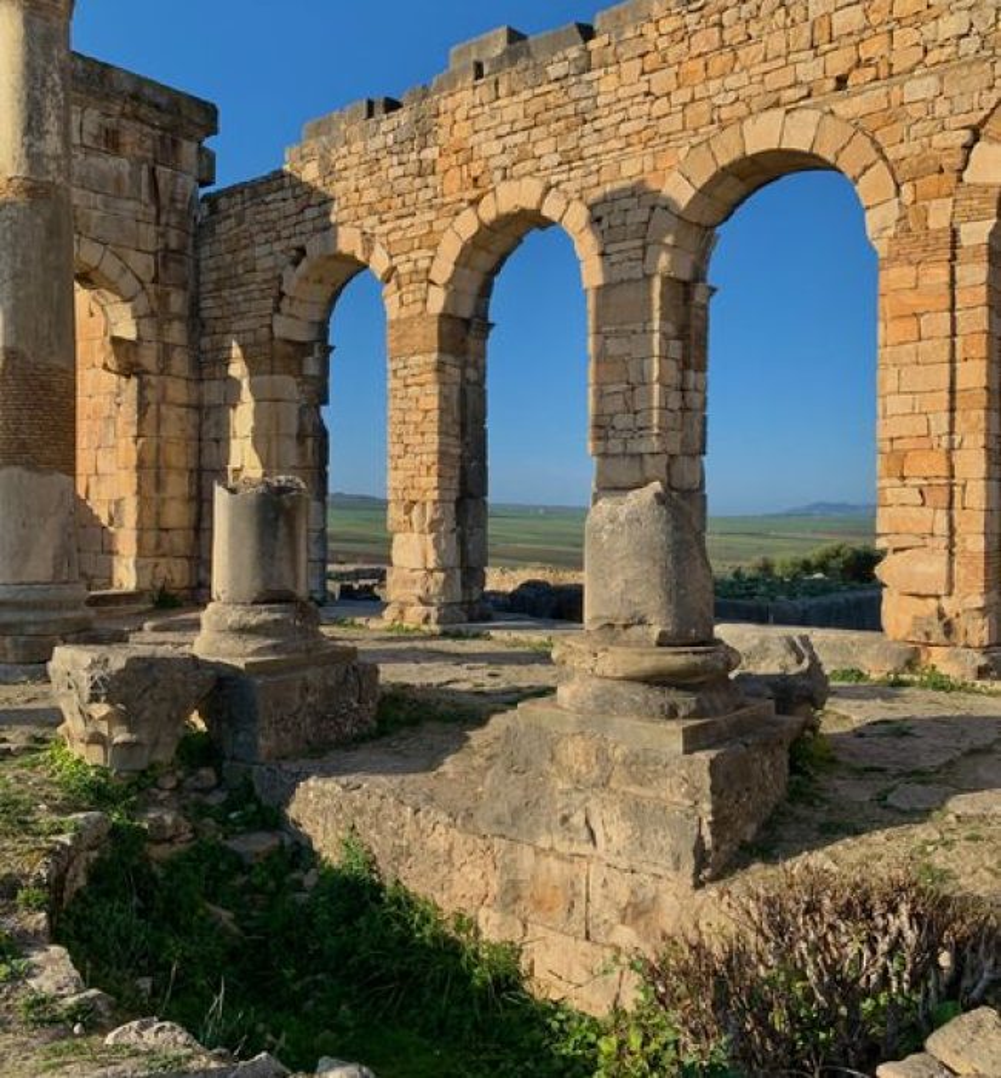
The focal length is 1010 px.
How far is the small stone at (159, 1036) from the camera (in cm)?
314.8
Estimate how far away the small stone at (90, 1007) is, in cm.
342.0
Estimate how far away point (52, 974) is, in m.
3.648
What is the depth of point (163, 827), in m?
5.457
